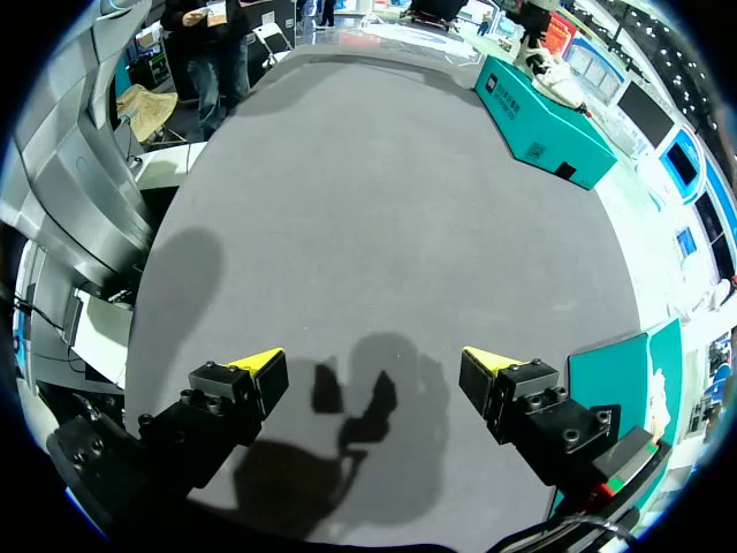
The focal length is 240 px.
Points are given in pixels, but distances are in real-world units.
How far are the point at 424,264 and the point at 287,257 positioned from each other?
0.162 meters

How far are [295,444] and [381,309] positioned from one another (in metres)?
0.174

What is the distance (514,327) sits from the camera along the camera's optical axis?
0.267 metres

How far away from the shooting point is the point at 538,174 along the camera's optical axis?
1.367ft

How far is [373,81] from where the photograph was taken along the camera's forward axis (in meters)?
0.494

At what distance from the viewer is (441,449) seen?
0.653 feet

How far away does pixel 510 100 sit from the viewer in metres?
0.403

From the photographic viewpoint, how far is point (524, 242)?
0.327 meters

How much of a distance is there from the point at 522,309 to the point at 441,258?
13.3cm

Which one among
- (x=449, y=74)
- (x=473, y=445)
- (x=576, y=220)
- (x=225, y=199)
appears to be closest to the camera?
(x=473, y=445)

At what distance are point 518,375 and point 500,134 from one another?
582 mm

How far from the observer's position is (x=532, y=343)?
0.853 feet

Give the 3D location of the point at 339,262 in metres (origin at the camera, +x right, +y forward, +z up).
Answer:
(-0.039, 0.277, 0.003)

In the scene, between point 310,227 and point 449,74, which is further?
point 449,74

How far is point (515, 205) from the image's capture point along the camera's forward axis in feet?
1.178

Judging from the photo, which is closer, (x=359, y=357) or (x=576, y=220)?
(x=359, y=357)

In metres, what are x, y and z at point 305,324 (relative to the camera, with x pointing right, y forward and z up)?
(-0.071, 0.243, -0.062)

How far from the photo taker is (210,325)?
0.224 meters

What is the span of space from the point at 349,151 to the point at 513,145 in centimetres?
35.7

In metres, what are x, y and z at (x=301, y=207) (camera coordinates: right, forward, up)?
(-0.094, 0.302, 0.074)

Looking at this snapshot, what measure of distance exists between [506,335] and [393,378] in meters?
0.150

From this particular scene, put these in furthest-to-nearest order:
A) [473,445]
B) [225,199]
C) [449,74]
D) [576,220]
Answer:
[449,74] > [576,220] > [225,199] > [473,445]

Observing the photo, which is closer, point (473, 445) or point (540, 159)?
point (473, 445)
